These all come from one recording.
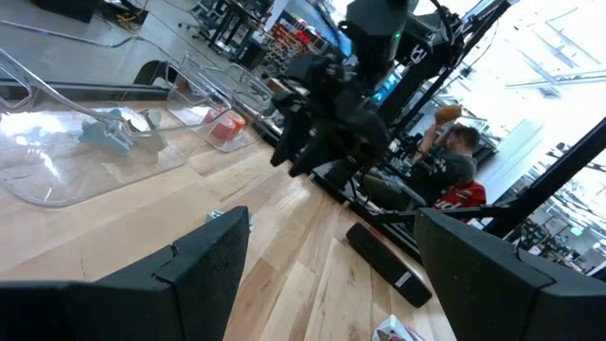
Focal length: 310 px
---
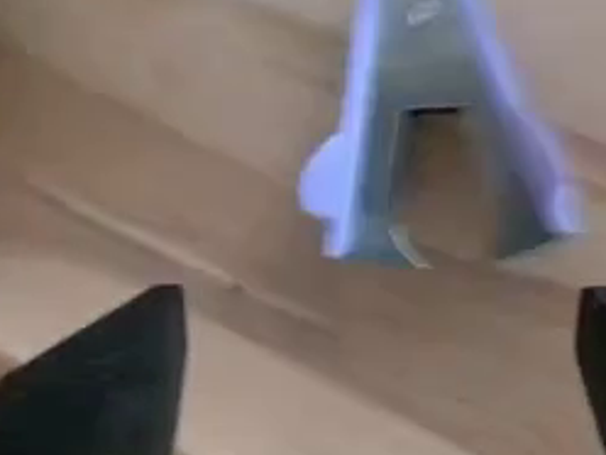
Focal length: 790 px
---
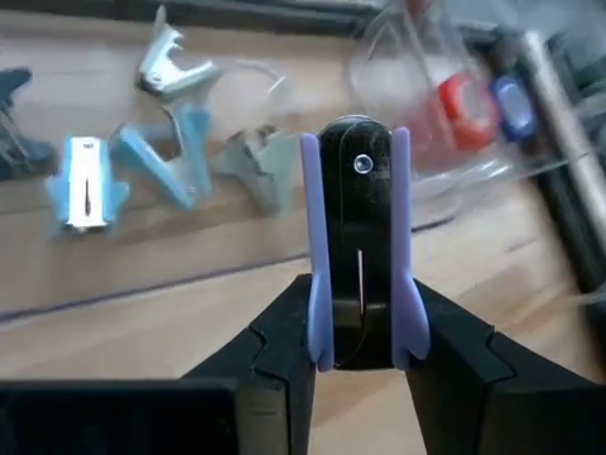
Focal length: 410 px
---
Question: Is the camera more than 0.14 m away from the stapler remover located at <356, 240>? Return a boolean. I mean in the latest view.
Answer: false

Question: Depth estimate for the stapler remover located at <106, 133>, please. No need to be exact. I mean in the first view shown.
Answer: It's 0.37 m away.

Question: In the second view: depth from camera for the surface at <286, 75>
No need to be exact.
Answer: I'd say 0.16 m.

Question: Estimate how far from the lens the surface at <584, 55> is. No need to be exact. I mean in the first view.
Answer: It's about 4.03 m away.

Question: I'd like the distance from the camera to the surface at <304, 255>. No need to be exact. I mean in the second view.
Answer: I'd say 0.17 m.

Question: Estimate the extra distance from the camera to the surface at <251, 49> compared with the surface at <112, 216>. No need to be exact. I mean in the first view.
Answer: Looks like 3.97 m.

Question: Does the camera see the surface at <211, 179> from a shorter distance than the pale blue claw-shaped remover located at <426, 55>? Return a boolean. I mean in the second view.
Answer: false

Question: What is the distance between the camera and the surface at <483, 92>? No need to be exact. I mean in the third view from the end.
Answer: The depth is 4.77 m.

